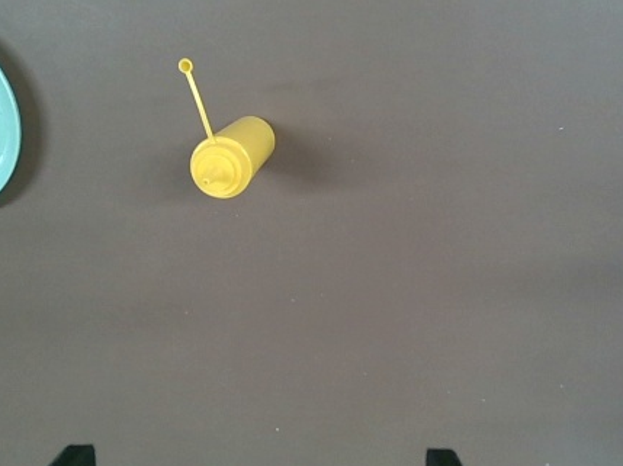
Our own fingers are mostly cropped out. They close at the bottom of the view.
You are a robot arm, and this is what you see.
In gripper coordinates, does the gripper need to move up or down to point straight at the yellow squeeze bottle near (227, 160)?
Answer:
Up.
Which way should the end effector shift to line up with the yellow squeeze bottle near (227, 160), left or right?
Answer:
Left.
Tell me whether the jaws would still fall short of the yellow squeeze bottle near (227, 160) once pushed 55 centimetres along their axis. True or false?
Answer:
False.
